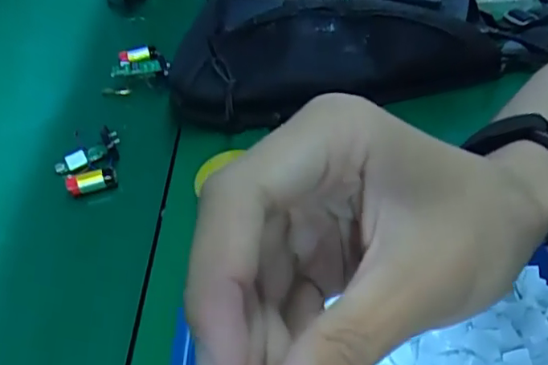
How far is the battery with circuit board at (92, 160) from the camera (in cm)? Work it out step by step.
Edges: (65, 184), (120, 142)
Real size ≈ 5.6 cm
Apparent size = √((120 - 65)² + (184 - 142)²) = 69 px
Focal length ≈ 540 px
Distance from the camera = focal length · real size / apparent size = 540 · 5.6 / 69 = 43.8 cm
